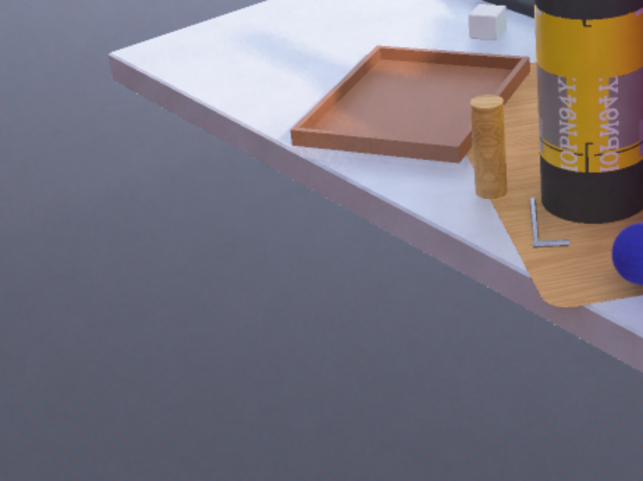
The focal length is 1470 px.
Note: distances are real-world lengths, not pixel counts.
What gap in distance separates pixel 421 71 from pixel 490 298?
4.207 ft

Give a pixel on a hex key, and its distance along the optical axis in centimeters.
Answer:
(536, 231), 100.4 centimeters

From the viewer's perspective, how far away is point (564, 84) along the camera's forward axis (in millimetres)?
971

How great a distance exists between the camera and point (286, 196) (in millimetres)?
2923

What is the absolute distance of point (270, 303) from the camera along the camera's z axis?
2572mm

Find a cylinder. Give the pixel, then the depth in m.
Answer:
[489,146], 1.040 m

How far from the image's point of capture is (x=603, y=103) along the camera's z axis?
0.969 m

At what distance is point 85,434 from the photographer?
229.0 centimetres

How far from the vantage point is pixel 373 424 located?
223.3cm

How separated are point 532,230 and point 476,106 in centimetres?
9.7

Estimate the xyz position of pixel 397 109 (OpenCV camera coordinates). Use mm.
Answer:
(62, -108, 1207)

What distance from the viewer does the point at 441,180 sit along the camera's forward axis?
1.096 metres

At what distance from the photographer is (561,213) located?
1022 mm

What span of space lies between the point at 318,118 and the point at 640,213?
11.77 inches

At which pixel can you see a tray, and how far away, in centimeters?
(409, 103), 121.5 centimeters

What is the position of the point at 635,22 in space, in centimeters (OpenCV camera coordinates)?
(20.4, -14.1, 95.0)
